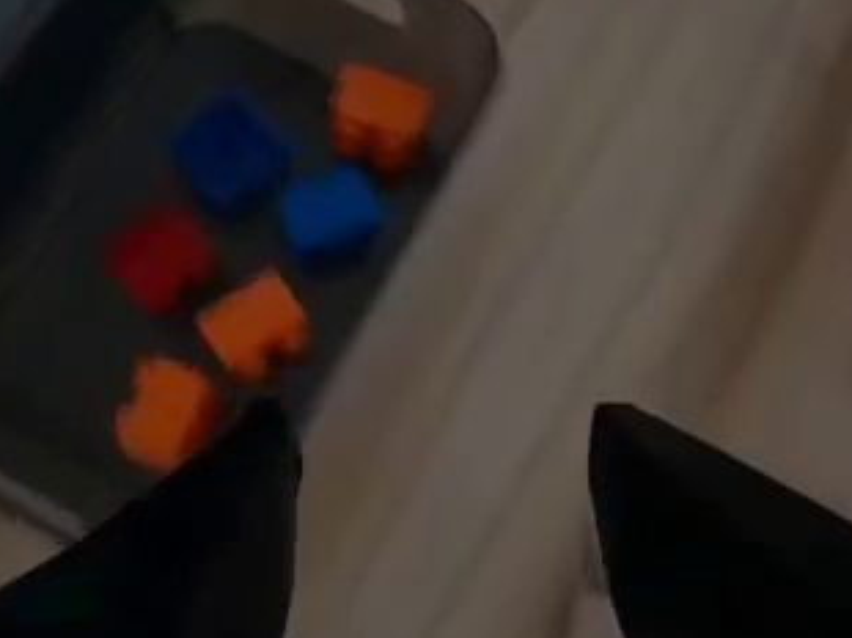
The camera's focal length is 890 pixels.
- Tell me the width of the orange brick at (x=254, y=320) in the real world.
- 1.2 inches
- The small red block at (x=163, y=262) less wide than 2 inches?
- yes
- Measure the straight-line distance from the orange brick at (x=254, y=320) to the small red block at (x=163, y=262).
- 1.5 inches
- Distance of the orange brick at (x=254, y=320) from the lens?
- 11.6 inches
